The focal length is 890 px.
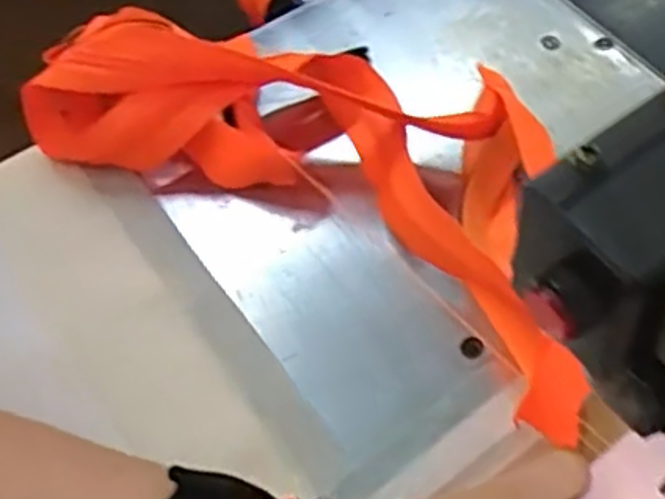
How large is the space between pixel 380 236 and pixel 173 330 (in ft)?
0.32

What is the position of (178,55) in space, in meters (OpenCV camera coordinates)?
(-0.070, -0.090, 0.417)

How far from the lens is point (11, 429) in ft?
1.04

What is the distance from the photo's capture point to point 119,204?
1.455ft

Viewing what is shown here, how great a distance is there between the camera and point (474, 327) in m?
0.39

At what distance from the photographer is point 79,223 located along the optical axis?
0.44 m

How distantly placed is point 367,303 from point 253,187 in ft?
0.27

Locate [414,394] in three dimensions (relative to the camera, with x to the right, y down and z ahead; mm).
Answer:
(35, 59, 378)

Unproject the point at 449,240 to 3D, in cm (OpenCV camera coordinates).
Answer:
(4.9, -0.4, 37.0)

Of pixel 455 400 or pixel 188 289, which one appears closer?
pixel 455 400

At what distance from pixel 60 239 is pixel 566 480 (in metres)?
0.26

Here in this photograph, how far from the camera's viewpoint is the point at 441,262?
379 mm

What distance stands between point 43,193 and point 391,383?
0.19 m

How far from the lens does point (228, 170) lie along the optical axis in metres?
0.43

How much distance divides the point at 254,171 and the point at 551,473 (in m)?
0.20

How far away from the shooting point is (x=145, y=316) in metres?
0.41

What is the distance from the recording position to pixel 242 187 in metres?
0.44

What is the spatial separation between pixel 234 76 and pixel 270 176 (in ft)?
0.16

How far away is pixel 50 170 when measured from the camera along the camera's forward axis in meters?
0.45
